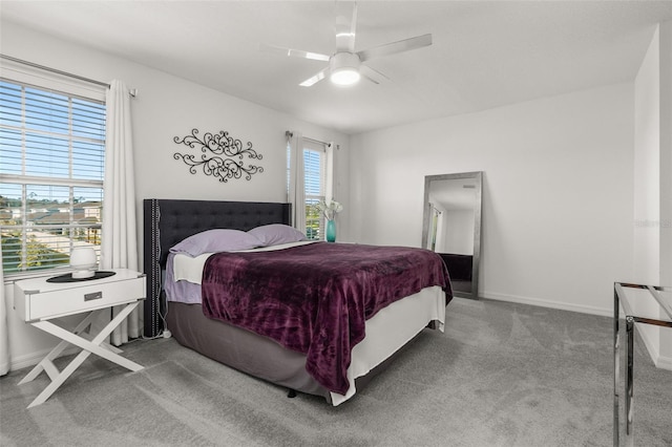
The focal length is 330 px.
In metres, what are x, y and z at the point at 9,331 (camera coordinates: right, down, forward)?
(-2.45, 0.81, 2.48)

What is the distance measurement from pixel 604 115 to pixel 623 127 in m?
0.23

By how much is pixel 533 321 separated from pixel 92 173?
4.59 metres

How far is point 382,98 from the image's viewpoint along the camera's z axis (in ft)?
13.5

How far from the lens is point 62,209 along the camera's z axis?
2748 mm

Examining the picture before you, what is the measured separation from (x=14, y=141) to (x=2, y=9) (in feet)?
2.97

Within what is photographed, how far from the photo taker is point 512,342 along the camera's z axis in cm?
298

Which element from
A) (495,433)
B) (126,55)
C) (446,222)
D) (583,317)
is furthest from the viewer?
(446,222)

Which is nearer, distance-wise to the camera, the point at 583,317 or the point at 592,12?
the point at 592,12

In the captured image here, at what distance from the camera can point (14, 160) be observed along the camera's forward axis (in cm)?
251

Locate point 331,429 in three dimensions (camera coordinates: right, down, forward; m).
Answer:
(-0.03, 1.11, 1.78)

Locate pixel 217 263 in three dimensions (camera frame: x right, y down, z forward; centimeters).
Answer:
(-91, 31, 255)

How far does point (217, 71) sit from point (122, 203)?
1587 millimetres

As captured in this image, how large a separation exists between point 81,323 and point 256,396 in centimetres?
154

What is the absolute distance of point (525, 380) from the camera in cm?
230

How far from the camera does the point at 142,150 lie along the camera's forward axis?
3199 millimetres

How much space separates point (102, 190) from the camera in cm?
297

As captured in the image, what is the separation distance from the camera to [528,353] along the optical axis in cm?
275

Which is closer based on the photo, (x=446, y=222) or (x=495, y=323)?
(x=495, y=323)

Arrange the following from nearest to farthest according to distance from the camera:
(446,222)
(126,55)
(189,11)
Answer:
1. (189,11)
2. (126,55)
3. (446,222)

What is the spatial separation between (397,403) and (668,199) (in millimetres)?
2580

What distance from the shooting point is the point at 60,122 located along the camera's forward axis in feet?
8.97

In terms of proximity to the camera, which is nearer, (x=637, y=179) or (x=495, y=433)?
(x=495, y=433)
